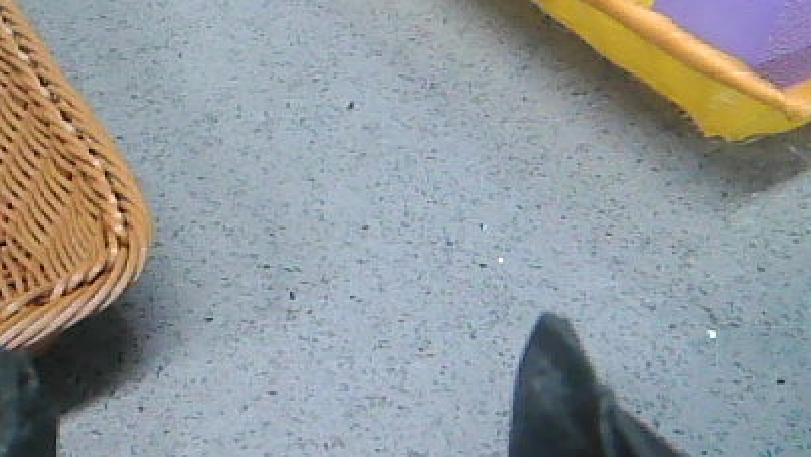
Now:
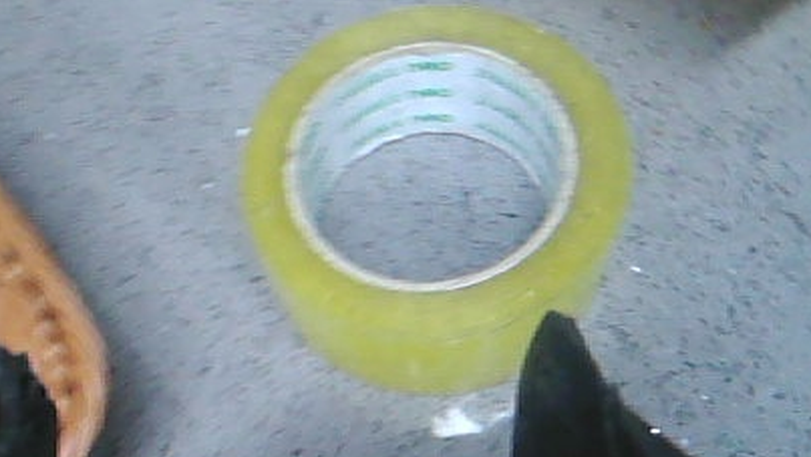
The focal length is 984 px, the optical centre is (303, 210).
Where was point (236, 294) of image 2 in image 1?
[246, 273]
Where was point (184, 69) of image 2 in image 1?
[237, 114]
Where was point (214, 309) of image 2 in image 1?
[225, 279]
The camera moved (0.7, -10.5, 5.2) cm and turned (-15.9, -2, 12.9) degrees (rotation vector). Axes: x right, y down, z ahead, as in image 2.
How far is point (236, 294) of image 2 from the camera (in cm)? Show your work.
Match in image 1: (246, 273)
Lens distortion: small
With the camera's turn undone = (246, 273) rotated by (15.9, 2, -12.9) degrees = (264, 7)
Shift in y = 7 − 294 = -287 px
Pixels from centre = 7 − 210 = -203 px
Depth = (focal length × move down − pixels from centre × move ahead) ÷ shift = (984 × (-10.5) − (-203) × 5.2) ÷ (-287) = (-10332 − (-1055.6)) ÷ (-287) = -9276.4 ÷ (-287) = 32.3 cm
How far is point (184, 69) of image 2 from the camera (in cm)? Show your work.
Match in image 1: (237, 114)
Lens distortion: small
With the camera's turn undone = (237, 114) rotated by (15.9, 2, -12.9) degrees = (215, -159)
Shift in y = -159 − 69 = -228 px
Pixels from centre = -159 − 210 = -369 px
Depth = (focal length × move down − pixels from centre × move ahead) ÷ shift = (984 × (-10.5) − (-369) × 5.2) ÷ (-228) = (-10332 − (-1918.8)) ÷ (-228) = -8413.2 ÷ (-228) = 36.9 cm
